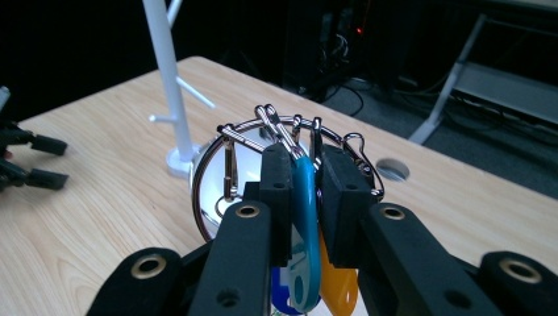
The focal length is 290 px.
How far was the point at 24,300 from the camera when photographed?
27.7 cm

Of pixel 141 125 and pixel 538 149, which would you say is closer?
pixel 141 125

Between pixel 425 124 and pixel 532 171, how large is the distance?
21.27 inches

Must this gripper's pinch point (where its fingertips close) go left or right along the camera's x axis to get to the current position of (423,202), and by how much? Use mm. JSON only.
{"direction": "right", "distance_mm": 185}

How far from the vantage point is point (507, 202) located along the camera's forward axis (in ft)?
1.271

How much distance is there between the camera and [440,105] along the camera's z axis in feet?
5.020

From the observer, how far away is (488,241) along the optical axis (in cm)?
34.0

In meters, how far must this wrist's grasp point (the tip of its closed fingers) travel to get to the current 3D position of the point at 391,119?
1.743

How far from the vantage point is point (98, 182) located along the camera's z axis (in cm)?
39.2

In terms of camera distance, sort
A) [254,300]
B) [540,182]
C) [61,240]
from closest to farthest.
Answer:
[254,300] < [61,240] < [540,182]

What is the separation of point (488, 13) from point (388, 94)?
21.06 inches

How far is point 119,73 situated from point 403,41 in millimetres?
1300

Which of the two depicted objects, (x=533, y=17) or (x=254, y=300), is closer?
(x=254, y=300)

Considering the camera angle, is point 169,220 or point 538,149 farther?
point 538,149

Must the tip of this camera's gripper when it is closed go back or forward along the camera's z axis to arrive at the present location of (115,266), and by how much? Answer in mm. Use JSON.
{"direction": "forward", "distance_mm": 192}

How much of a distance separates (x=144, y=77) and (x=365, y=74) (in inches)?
68.18

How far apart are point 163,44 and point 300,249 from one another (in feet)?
0.948

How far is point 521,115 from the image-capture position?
5.571ft

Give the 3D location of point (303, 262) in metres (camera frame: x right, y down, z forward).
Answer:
(0.008, 0.032, 0.088)

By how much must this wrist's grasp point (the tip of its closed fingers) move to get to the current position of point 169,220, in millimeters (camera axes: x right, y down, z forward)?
(-143, 70, 237)

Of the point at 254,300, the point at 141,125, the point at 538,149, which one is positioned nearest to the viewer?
the point at 254,300

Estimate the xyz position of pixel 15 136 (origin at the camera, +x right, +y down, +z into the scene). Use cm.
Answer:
(-31.9, -2.6, 34.5)

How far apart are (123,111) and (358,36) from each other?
1.754 metres

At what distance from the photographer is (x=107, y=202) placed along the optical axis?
0.368 m

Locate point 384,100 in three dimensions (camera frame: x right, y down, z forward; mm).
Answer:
(694, -372, 1861)

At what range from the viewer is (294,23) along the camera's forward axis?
149.7cm

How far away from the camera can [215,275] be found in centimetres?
5.2
